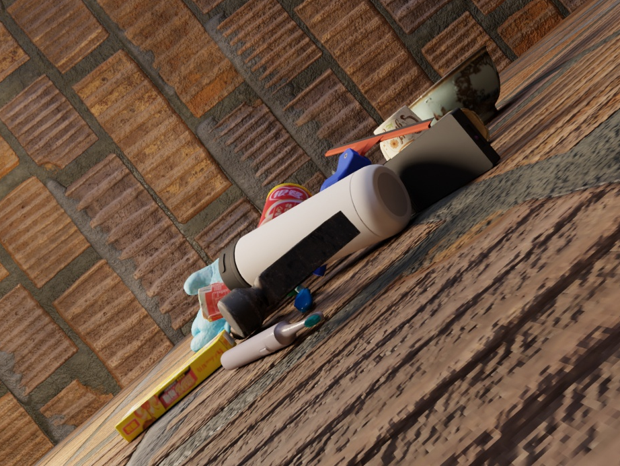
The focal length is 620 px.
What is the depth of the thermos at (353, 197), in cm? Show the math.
Opposite edges: (227, 286), (405, 186)
True span across the line of sight ≈ 21.2 cm
Apparent span = √((405 - 227)² + (286 - 186)²) = 204 px
Distance from the camera = focal length · true span / apparent span = 620 · 21.2 / 204 = 64.4 cm
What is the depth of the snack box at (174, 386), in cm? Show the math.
Opposite edges: (119, 434), (233, 338)
True span across the line of sight ≈ 17.2 cm
Apparent span = √((233 - 119)² + (434 - 338)²) = 149 px
Distance from the camera = focal length · true span / apparent span = 620 · 17.2 / 149 = 71.6 cm
